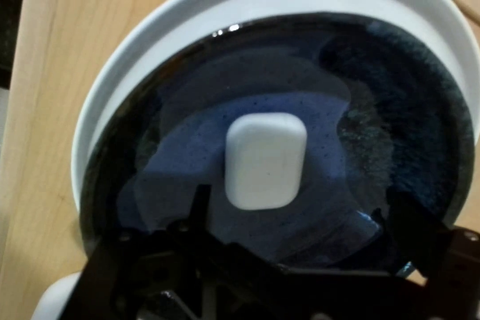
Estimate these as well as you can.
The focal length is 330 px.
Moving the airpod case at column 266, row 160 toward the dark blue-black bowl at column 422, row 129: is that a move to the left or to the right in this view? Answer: Right
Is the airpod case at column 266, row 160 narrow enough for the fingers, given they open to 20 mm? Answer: No
